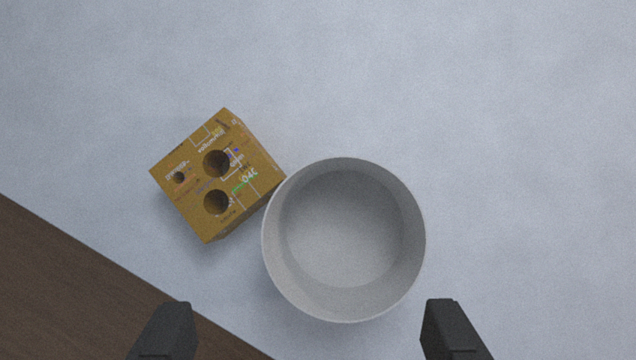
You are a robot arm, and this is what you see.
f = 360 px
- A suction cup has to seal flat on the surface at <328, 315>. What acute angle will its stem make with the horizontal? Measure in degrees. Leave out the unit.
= 1
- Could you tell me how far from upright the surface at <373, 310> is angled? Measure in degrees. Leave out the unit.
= 0
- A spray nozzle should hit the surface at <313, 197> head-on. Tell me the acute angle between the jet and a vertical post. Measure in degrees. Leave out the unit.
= 0
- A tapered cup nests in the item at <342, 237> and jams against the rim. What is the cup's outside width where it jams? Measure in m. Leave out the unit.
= 0.17
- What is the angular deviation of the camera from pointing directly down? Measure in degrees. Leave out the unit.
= 6
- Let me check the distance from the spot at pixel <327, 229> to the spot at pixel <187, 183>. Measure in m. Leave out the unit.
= 0.19
